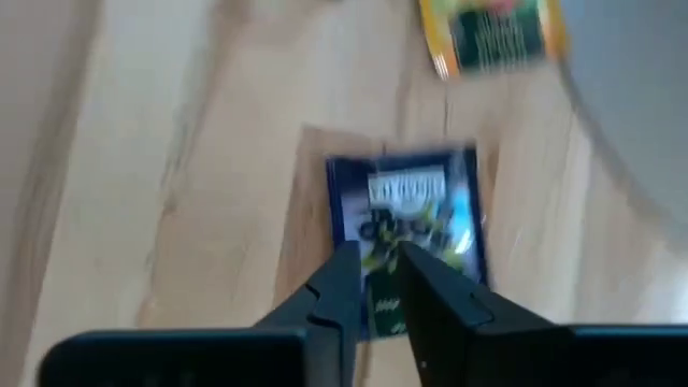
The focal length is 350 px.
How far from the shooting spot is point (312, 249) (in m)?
0.141

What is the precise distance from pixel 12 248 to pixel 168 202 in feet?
0.190

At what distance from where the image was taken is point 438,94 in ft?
0.492

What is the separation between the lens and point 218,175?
0.454 ft

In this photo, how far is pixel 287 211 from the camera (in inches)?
5.54

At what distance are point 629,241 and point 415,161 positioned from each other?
10.6 cm

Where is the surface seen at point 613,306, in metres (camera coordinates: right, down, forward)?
(0.117, 0.050, 0.154)

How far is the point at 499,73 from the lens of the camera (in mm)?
153

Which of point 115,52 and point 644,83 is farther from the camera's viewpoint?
point 644,83

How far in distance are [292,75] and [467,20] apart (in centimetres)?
7.9

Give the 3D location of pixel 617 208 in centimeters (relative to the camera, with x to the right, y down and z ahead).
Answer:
(12.1, 0.6, 15.7)

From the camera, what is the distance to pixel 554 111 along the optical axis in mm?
156

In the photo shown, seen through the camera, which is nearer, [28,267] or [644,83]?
[28,267]

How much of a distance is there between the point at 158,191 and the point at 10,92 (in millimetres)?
66

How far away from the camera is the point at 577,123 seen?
15.7 centimetres

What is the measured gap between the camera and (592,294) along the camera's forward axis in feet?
0.504

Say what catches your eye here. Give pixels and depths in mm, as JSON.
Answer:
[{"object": "yellow-orange sachet", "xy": [491, 31], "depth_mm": 152}, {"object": "flat blue-black square tea sachet", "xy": [405, 232], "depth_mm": 144}]

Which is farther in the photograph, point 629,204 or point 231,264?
point 629,204
